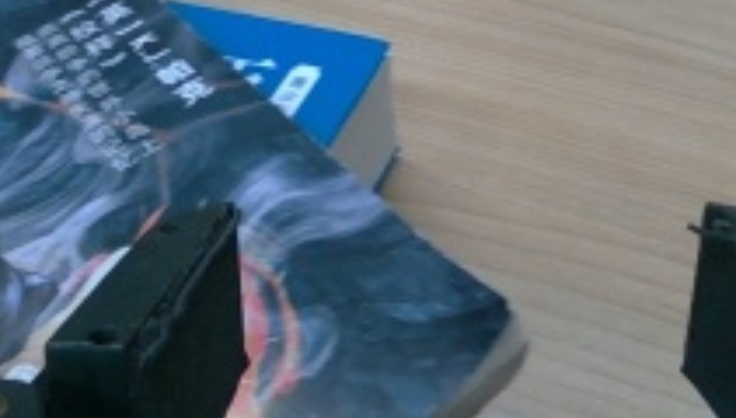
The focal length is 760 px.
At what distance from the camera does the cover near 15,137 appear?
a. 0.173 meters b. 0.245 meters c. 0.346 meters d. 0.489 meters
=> a.
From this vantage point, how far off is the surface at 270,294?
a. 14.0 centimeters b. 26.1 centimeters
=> a.
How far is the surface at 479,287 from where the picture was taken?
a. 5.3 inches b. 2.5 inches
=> a.
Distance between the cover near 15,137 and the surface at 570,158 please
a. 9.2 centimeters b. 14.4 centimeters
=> b.
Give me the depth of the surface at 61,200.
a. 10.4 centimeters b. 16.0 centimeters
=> b.
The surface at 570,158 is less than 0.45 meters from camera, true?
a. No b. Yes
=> b.
